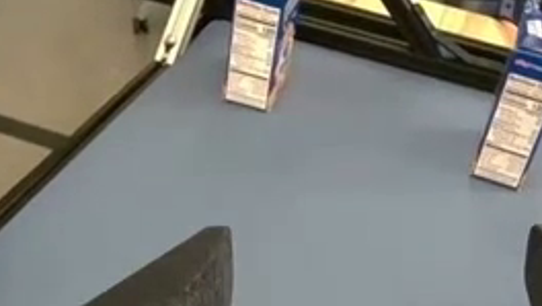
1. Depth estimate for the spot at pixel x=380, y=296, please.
About 0.422 m.
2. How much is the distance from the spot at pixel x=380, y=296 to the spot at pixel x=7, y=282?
About 0.225 m.
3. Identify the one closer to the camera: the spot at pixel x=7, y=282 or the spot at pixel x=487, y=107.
The spot at pixel x=7, y=282.
